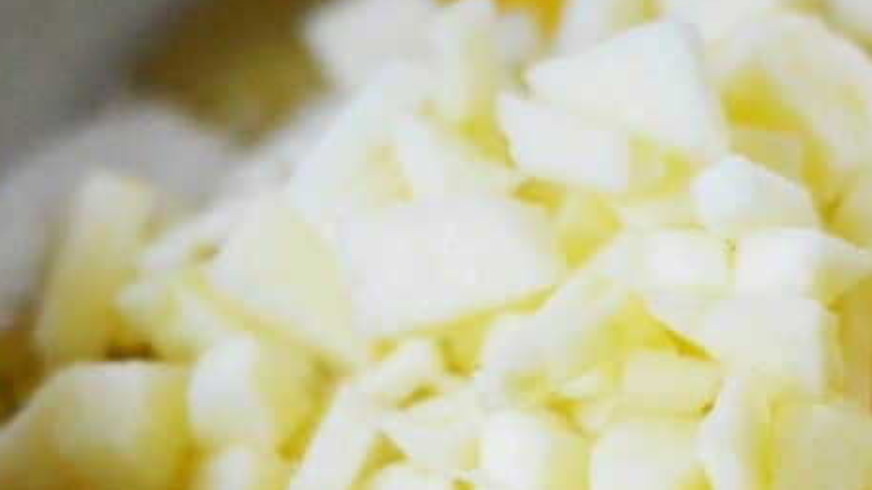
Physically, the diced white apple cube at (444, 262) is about 2.0 cm in length.
